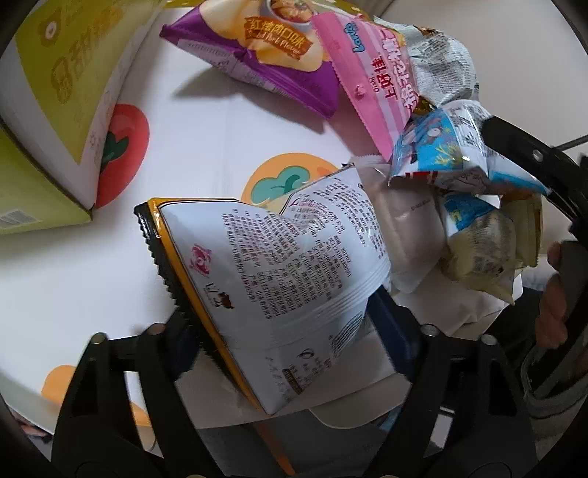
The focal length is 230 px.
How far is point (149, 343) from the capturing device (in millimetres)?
64

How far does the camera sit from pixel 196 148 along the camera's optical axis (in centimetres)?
14.1

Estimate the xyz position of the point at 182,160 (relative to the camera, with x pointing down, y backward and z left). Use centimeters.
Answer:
(-4.6, -13.6, 7.5)

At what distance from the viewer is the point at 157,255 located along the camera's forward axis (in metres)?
0.069

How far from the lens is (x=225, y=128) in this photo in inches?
5.89

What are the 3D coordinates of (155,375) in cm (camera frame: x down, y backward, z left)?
(4.7, -5.0, 4.4)

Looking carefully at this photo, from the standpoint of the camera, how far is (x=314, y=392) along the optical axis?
124 millimetres

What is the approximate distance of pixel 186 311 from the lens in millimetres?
72

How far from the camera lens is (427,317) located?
15.9 centimetres

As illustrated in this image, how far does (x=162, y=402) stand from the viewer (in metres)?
0.041

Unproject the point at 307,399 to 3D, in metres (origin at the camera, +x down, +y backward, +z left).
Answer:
(0.117, -0.122, -0.009)

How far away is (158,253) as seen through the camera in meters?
0.069
